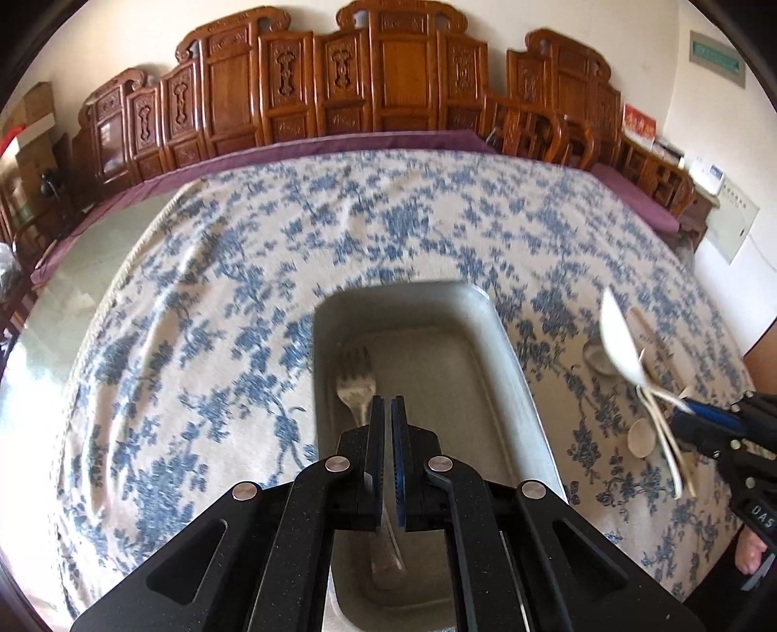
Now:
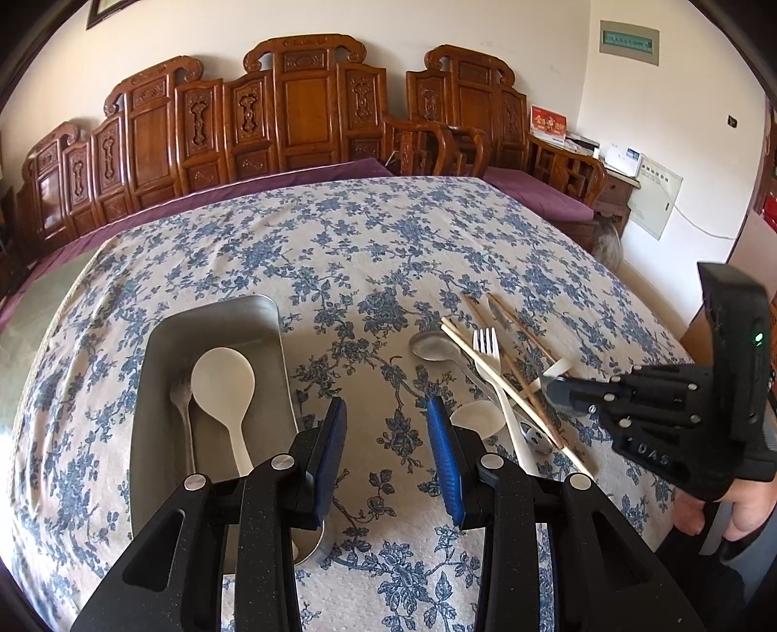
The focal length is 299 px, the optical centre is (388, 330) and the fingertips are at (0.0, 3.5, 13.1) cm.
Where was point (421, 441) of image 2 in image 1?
[600, 454]
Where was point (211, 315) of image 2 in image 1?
[392, 296]
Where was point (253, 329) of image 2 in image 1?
[439, 317]
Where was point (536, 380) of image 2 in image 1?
[673, 403]
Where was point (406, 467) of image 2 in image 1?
[588, 479]
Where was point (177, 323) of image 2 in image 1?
[351, 299]
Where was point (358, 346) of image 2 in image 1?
[541, 349]
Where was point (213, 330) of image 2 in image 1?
[384, 311]
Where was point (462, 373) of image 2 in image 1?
[625, 388]
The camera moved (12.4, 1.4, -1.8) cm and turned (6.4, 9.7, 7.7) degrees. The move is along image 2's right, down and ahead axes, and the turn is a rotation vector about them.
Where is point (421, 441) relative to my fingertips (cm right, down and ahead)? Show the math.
In image 1: (600, 454)
Lens distortion: too large to triangulate
Depth: about 21.1 cm
Right of the camera: about 2.5 cm
Down from the camera: about 8.2 cm
From the fingertips = (right, down, depth) - fingertips = (2.5, 8.2, 21.1) - (0.0, 3.5, 13.1) = (2.5, 4.7, 8.0) cm
Is that point where the fingertips would close? no
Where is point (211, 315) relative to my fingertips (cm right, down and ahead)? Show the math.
In image 1: (392, 296)
Lens distortion: too large to triangulate
Depth: about 23.2 cm
Right of the camera: about -15.7 cm
Down from the camera: about -1.4 cm
From the fingertips = (right, down, depth) - fingertips = (-15.7, -1.4, 23.2) - (0.0, 3.5, 13.1) = (-15.7, -4.9, 10.1) cm
Is that point where the fingertips would close? no
